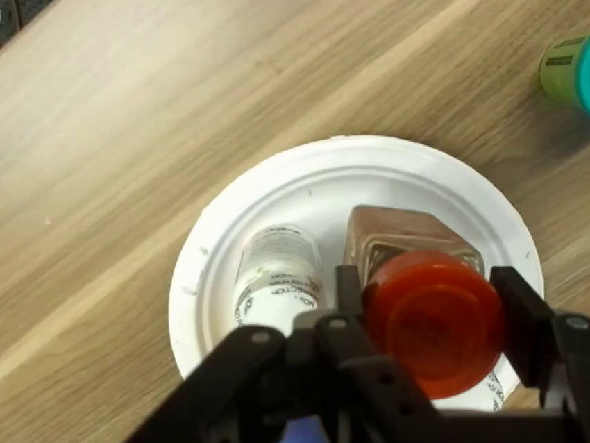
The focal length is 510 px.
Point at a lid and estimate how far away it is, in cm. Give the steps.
Location: (435, 326)
Endpoints: (380, 264), (491, 370)
Span in pixels = sqrt((491 - 380)**2 + (370 - 264)**2) = 153 px
Physical span ~ 4.5 cm
Distance from the camera = focal length * physical span / span in pixels = 510 * 4.5 / 153 = 15.0 cm
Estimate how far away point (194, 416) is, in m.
0.092
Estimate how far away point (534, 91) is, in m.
0.282
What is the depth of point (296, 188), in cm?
27.4
